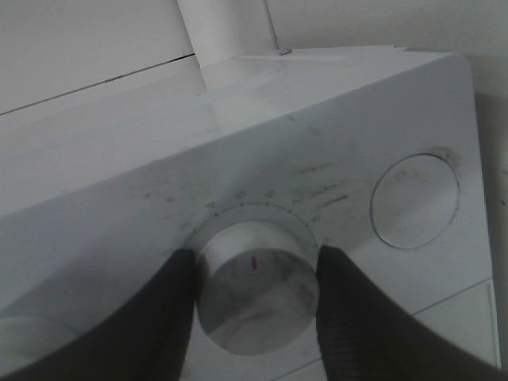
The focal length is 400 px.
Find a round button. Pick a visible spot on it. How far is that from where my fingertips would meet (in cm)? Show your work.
Where the fingertips would meet: at (254, 278), depth ≈ 12.0 cm
Round button: at (415, 198), depth ≈ 14.0 cm
Forward = object depth − fingertip depth = 14.0 − 12.0 = 2.0 cm
Right of the fingertips ≈ 5.6 cm
Down from the fingertips ≈ -2.3 cm
Distance = √(forward² + right² + down²) = √(2.0² + 5.6² + (-2.3)²) = 6.4 cm
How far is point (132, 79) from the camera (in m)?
0.823
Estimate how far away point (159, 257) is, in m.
0.121
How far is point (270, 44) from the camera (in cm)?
38.5
